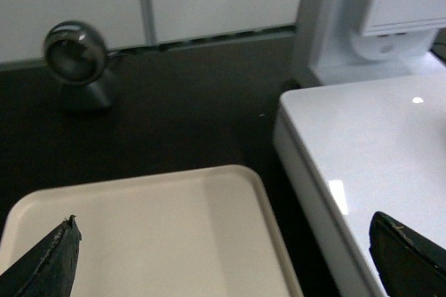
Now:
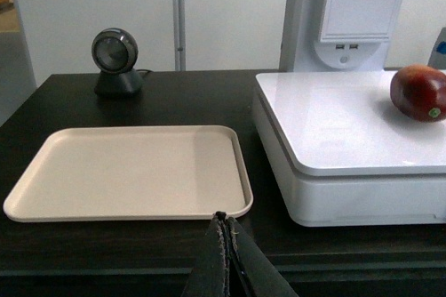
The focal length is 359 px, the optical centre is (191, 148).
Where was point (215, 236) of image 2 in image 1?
on the gripper
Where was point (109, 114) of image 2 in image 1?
[84, 147]
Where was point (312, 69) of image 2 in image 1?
[342, 64]
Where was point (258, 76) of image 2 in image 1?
[283, 95]
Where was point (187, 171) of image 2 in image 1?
[208, 258]
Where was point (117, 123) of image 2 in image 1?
[97, 165]
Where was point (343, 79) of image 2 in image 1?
[399, 96]
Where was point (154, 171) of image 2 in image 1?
[163, 262]
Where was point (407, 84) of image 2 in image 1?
out of view
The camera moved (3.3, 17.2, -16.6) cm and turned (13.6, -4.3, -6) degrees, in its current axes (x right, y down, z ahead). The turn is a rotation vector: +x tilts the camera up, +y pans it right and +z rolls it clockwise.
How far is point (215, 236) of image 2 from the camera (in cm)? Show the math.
Match in image 1: it moves with the camera, so can't triangulate
Estimated depth ≈ 8.8 cm
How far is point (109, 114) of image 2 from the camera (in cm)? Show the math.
Match in image 1: (84, 147)
Lens distortion: small
Without the rotation = (84, 147) rotated by (-13.6, 4.3, 6) degrees = (107, 223)
Disparity in y = 223 − 114 = 109 px
Pixels from centre = 223 − 148 = 75 px
Depth = (focal length × move down − pixels from centre × move ahead) / disparity = (359 × 17.2 − 75 × (-16.6)) / 109 = (6174.8 − (-1245)) / 109 = 7419.8 / 109 = 68.1 cm
